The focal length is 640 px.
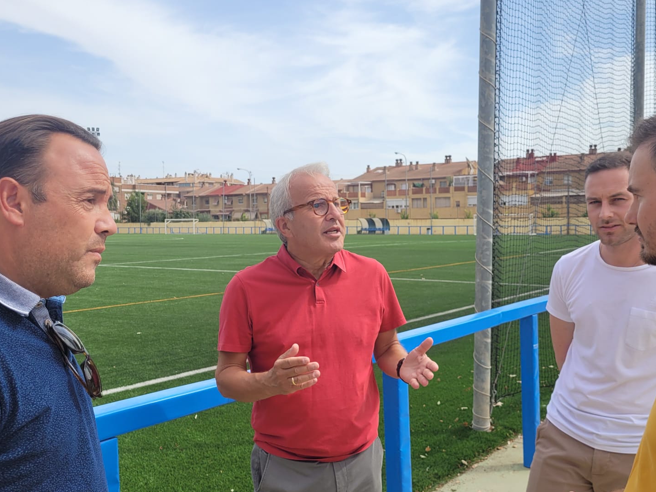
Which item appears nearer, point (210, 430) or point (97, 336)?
point (210, 430)

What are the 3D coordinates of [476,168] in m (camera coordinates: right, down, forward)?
(1.27, -0.66, 5.43)

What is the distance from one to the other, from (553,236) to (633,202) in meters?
6.65

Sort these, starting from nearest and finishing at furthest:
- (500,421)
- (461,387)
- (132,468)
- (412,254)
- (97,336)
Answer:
(132,468) → (500,421) → (461,387) → (97,336) → (412,254)

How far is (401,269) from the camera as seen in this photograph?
21670 mm

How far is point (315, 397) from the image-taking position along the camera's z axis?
94.3 inches

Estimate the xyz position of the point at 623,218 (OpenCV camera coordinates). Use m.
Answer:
(1.27, -0.12, 2.68)

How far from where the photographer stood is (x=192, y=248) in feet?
115

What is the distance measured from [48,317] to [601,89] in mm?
6686

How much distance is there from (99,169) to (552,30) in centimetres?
557

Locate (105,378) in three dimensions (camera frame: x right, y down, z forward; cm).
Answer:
(-257, 153, 761)

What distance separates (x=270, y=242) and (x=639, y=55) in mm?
35863

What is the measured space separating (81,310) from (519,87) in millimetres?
10300

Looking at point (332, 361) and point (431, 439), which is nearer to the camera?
point (332, 361)

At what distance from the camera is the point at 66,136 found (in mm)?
1470

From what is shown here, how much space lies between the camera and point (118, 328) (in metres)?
11.1

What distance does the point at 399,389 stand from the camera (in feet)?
10.5

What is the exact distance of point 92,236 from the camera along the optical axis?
150 centimetres

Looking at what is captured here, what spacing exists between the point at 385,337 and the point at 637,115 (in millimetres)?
4194

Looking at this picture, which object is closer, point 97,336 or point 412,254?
point 97,336

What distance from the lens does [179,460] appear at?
5.01 m

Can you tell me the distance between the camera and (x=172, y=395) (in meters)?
2.21

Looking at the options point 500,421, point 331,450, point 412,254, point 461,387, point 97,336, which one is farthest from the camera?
point 412,254
